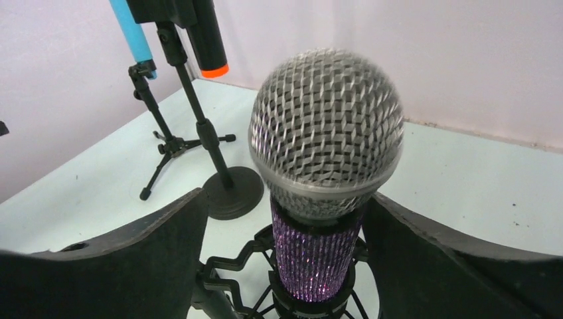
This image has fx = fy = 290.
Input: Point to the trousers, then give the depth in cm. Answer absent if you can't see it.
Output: absent
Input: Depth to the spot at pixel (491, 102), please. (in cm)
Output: Around 47.4 centimetres.
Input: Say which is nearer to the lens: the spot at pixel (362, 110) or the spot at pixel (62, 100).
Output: Pretty sure it's the spot at pixel (362, 110).
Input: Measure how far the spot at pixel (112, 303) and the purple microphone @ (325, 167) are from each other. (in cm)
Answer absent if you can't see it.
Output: roughly 6.4 centimetres
